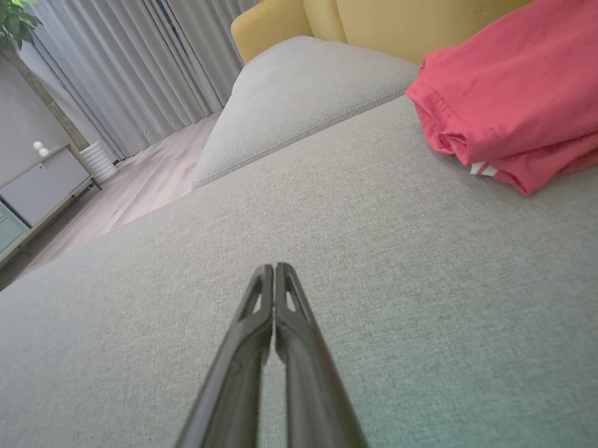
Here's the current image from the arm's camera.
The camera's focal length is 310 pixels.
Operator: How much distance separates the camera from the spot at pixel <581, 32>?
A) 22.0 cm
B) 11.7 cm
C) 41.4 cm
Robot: A) 22.0 cm
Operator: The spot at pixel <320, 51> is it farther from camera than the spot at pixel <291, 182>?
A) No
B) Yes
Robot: B) Yes
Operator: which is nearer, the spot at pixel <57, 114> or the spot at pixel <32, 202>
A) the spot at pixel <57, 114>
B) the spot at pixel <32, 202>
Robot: B) the spot at pixel <32, 202>
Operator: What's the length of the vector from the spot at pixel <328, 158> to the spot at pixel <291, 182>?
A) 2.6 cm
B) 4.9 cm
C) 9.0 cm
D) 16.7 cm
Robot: B) 4.9 cm
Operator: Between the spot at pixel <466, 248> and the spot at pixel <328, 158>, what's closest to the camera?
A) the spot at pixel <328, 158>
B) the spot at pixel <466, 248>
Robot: B) the spot at pixel <466, 248>
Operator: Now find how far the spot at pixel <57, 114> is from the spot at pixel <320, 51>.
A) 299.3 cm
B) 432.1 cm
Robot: A) 299.3 cm
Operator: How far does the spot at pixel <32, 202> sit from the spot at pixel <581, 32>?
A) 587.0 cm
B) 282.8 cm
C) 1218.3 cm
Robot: B) 282.8 cm
